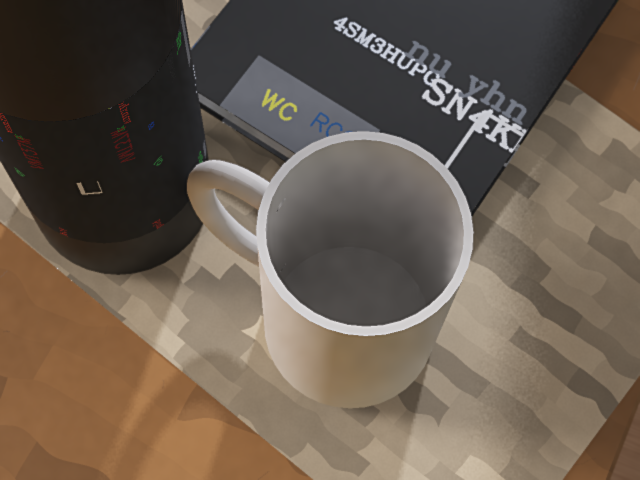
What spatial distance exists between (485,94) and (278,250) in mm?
124

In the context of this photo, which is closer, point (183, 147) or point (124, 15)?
point (124, 15)

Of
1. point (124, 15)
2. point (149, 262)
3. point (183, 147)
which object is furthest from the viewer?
point (149, 262)

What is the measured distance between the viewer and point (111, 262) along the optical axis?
0.490m

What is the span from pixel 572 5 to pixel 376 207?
0.477 ft

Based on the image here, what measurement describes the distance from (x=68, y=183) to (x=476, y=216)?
185mm

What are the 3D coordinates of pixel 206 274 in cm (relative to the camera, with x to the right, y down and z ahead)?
(-4.7, 1.4, 50.6)

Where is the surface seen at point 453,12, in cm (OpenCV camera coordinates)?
(5.8, -9.9, 53.0)

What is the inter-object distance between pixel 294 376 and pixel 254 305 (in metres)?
0.043

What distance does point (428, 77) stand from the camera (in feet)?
1.705

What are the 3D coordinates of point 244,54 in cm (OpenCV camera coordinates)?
(-3.2, -7.9, 52.1)

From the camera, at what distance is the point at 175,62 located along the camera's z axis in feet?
1.251

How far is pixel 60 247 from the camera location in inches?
19.39

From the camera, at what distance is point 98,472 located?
479 millimetres

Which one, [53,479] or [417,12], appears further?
[417,12]

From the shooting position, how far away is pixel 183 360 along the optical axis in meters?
0.494

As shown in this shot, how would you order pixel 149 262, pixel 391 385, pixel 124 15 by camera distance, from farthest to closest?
pixel 149 262 → pixel 391 385 → pixel 124 15

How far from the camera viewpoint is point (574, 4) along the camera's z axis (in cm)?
53.3

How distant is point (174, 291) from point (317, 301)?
59 millimetres

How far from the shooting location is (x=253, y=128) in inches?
20.41

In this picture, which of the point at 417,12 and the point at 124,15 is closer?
the point at 124,15

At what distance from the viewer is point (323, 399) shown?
1.579 feet

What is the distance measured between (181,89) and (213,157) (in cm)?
12.4
